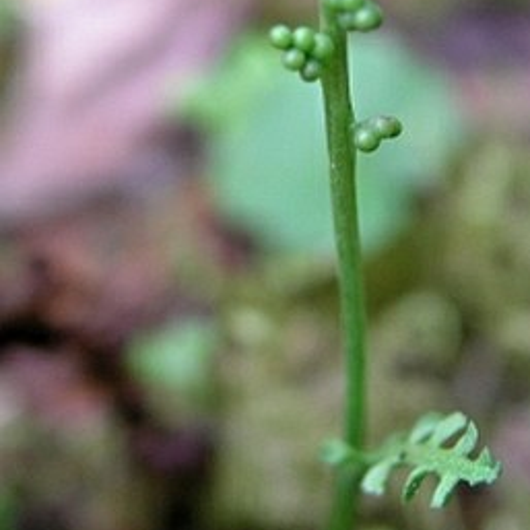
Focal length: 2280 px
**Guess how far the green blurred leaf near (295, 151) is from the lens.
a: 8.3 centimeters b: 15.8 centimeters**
b

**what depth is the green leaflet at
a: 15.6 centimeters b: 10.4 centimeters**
b

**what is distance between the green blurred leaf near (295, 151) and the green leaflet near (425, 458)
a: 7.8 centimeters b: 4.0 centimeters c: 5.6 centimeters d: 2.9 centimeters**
c

